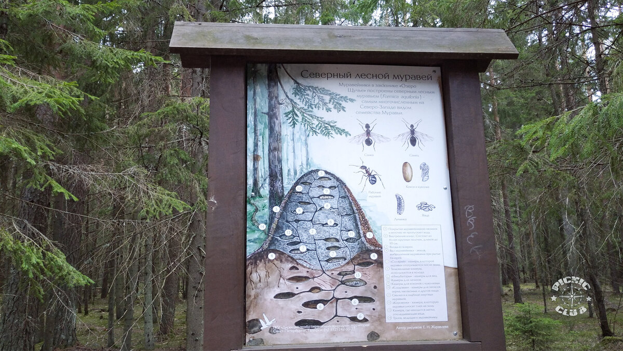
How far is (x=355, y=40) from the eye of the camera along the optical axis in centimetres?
226

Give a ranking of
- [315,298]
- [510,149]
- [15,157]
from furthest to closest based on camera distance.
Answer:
[510,149]
[15,157]
[315,298]

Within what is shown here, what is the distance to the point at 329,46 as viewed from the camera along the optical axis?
221cm

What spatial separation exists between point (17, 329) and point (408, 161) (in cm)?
766

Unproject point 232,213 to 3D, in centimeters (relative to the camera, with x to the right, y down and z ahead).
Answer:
(-38, 18, 203)

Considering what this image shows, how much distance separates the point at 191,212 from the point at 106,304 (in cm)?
1755

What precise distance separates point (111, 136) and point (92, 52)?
1.75m

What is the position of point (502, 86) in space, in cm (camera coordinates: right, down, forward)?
(407, -189, 892)

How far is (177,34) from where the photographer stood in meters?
2.18

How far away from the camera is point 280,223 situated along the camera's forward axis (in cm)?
212

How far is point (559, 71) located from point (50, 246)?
9.34m

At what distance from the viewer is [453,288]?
84.0 inches

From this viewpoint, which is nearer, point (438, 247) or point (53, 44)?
point (438, 247)

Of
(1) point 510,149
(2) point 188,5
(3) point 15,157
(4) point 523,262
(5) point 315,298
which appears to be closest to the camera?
(5) point 315,298

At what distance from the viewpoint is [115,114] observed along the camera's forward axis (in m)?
8.27

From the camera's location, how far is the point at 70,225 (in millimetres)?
7070

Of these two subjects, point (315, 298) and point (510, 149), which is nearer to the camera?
point (315, 298)

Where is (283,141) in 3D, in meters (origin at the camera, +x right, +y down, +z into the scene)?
(-0.15, -0.18, 2.22)

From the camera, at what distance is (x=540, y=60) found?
7.04 meters

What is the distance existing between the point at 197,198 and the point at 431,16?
5.72 meters

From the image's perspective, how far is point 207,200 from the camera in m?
2.02

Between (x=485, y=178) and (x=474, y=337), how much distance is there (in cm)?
80

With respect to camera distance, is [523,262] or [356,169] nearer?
[356,169]
